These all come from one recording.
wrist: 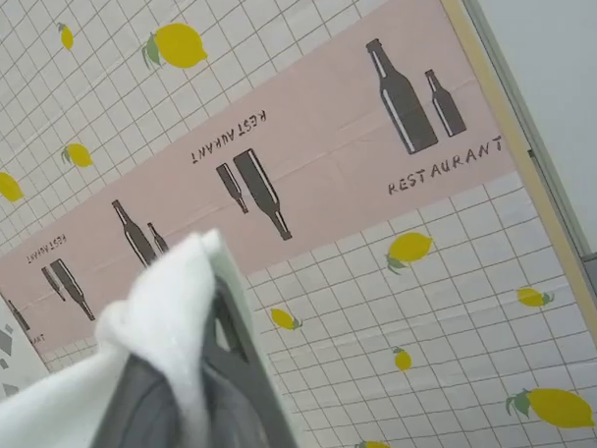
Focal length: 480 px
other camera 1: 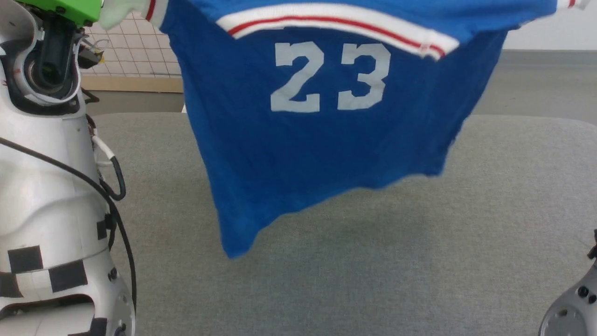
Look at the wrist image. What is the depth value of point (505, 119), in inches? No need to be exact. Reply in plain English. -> It's roughly 31 in from the lens.
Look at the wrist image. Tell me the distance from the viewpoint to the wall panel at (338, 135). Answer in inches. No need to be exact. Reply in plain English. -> It's roughly 34 in from the lens.
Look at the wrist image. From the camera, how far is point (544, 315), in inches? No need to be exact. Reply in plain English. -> Close to 34 in.
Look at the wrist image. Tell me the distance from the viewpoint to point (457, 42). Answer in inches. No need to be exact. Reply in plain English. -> Roughly 30 in from the viewpoint.
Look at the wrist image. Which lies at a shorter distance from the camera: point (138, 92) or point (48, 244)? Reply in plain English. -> Point (138, 92) sits closer.
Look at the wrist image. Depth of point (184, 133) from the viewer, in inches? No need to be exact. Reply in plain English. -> About 36 in from the camera.
